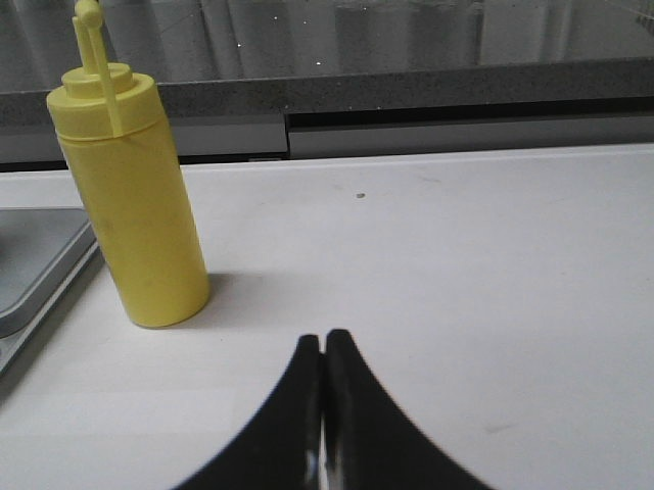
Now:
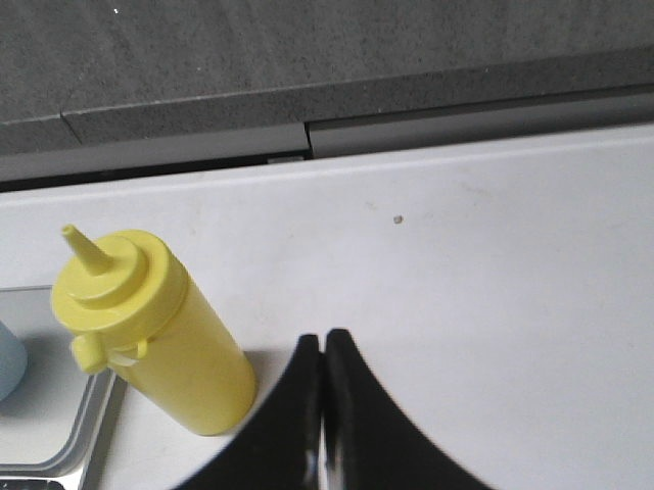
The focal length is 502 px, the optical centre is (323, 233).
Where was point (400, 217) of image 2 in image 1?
[362, 194]
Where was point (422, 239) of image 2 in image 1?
[381, 207]
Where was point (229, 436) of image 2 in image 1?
[177, 329]
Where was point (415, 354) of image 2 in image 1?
[366, 278]
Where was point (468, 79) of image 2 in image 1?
[425, 83]
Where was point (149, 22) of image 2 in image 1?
[163, 50]
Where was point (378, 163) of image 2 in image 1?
[347, 162]
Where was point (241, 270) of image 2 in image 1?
[211, 222]
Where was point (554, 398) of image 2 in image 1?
[493, 307]
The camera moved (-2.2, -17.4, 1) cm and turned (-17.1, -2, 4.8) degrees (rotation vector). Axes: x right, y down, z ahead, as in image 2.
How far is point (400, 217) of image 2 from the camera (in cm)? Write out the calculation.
Same point in image 1: (362, 194)
Lens distortion: small
Without the rotation = (362, 194) rotated by (17.1, 2, -4.8) degrees = (373, 30)
Disparity in y = 30 - 217 = -187 px
Pixels from centre = 30 - 233 = -203 px
Depth = (focal length * move down - pixels from centre * move ahead) / disparity = (502 * (-17.4) - (-203) * 1) / (-187) = (-8734.8 - (-203)) / (-187) = -8531.8 / (-187) = 45.6 cm
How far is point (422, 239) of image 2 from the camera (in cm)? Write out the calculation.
Same point in image 1: (381, 207)
Lens distortion: small
Without the rotation = (381, 207) rotated by (17.1, 2, -4.8) degrees = (394, 43)
Disparity in y = 43 - 239 = -196 px
Pixels from centre = 43 - 233 = -190 px
Depth = (focal length * move down - pixels from centre * move ahead) / disparity = (502 * (-17.4) - (-190) * 1) / (-196) = (-8734.8 - (-190)) / (-196) = -8544.8 / (-196) = 43.6 cm
